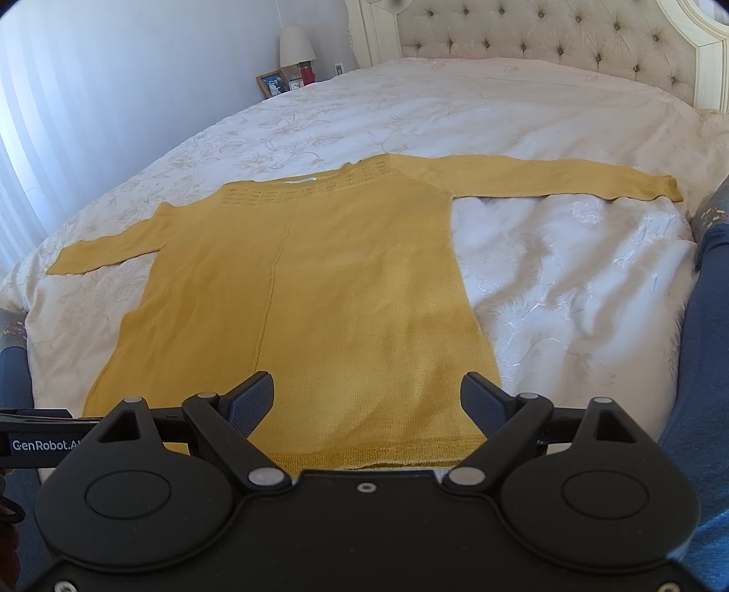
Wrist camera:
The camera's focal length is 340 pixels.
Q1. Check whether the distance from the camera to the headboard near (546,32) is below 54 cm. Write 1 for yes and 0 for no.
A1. 0

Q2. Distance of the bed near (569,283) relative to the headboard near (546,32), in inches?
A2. That's roughly 50 in.

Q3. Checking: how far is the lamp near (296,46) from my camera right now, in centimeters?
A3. Maybe 142 cm.

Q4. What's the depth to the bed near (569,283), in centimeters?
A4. Depth: 28 cm.

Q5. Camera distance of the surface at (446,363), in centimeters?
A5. The camera is 24 cm from the surface at (446,363).

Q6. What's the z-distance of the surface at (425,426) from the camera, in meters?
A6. I'd say 0.21 m.

